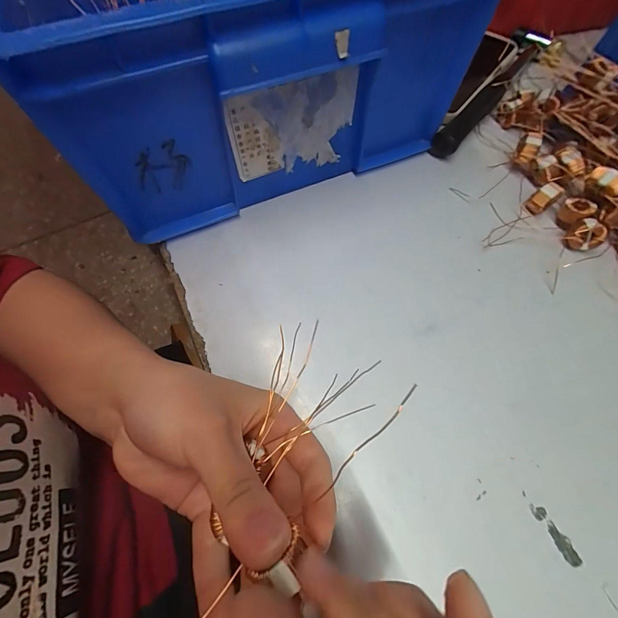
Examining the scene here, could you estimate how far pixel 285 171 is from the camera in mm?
271

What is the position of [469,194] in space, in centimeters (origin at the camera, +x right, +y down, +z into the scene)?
(14.6, -10.4, 29.3)

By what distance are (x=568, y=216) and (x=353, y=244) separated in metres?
0.178

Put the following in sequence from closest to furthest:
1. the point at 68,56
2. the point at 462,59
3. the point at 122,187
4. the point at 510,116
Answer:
the point at 68,56 → the point at 122,187 → the point at 462,59 → the point at 510,116

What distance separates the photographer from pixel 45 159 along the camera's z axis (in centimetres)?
120.5

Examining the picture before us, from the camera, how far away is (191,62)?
163 mm

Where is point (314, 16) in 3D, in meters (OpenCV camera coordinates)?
(0.003, -0.155, 0.171)

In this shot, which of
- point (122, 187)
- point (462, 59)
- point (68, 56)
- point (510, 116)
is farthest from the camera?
point (510, 116)

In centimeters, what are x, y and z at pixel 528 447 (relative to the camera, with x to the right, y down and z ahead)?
(14.0, 8.8, 20.5)

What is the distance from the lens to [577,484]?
196mm

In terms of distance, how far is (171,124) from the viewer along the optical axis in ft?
0.638

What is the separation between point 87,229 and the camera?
117.6cm

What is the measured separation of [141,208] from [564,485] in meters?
0.334

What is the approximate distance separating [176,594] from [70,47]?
333mm

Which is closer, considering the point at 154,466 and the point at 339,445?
the point at 154,466

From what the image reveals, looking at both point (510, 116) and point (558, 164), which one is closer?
point (558, 164)

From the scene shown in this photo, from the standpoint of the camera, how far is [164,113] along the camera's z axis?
0.187 metres

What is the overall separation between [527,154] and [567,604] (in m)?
0.318

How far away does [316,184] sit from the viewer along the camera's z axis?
0.989 feet

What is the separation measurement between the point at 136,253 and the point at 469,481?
1.179 meters

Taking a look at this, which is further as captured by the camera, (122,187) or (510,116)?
(510,116)

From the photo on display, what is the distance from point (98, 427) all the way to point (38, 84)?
0.554 ft

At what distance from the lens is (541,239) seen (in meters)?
0.268
